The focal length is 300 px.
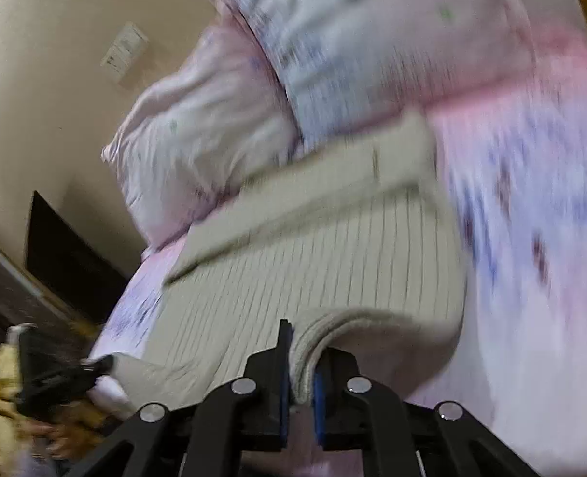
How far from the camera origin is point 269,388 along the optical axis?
0.080 metres

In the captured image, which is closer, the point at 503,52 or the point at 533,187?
the point at 533,187

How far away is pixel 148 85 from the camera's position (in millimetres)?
625

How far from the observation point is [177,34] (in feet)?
1.719

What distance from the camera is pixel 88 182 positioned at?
905 mm

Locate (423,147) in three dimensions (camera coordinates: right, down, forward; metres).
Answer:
(0.153, -0.110, 0.314)

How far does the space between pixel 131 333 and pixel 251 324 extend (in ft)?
1.006

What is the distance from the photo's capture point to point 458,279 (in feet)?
0.626

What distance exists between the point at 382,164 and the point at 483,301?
0.224m

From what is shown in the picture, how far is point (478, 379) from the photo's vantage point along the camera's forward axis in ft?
0.449

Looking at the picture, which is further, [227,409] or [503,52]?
[503,52]

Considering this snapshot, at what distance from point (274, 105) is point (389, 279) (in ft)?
1.328

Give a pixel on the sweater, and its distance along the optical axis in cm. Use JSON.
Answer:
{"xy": [327, 269], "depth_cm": 28.4}

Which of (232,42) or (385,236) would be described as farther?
(232,42)

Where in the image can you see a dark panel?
(66, 254)

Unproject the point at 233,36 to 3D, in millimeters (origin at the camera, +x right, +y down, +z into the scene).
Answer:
(-115, -395, 467)

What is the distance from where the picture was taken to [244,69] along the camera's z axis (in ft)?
1.610

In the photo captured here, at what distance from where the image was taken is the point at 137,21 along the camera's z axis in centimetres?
50.9

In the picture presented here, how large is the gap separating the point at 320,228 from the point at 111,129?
791mm
